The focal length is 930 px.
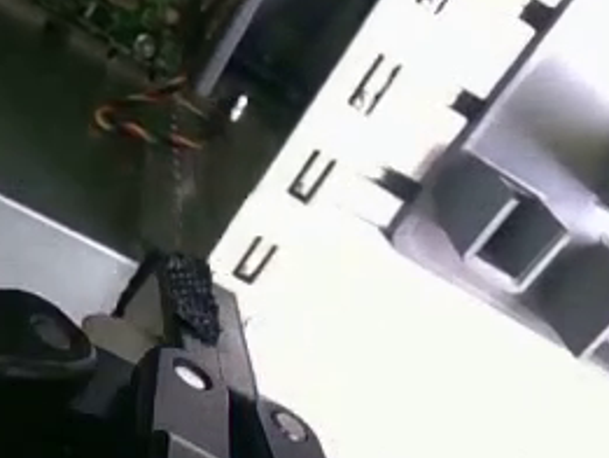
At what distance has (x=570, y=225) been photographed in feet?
1.320

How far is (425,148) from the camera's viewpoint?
38.5 centimetres

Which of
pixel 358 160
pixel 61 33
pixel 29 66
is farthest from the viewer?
pixel 61 33

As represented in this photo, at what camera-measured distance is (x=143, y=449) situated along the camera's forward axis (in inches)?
3.93

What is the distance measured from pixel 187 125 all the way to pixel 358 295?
0.138 metres

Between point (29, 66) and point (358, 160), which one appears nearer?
point (358, 160)

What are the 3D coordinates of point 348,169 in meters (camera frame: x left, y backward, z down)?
(-0.009, -0.198, -0.012)

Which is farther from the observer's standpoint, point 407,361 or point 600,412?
point 600,412

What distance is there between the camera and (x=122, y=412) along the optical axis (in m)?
0.114

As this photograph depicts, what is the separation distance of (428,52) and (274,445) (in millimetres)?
98

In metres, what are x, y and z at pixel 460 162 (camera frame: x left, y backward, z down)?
(-0.060, -0.384, -0.025)

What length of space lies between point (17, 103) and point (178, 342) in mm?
151

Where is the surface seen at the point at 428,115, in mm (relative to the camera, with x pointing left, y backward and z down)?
(-46, -379, -43)

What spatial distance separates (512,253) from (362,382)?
0.097 m

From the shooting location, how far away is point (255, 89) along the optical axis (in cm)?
21.1

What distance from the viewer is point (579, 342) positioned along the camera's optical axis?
388 mm

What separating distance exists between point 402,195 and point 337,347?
2.95 inches

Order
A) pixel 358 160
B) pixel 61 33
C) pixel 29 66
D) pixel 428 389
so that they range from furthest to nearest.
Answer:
pixel 428 389 → pixel 61 33 → pixel 29 66 → pixel 358 160

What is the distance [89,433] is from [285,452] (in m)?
0.026

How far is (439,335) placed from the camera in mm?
422

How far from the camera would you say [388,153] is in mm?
383

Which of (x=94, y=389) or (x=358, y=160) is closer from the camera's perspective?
(x=94, y=389)

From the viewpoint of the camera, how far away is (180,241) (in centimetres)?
23.3
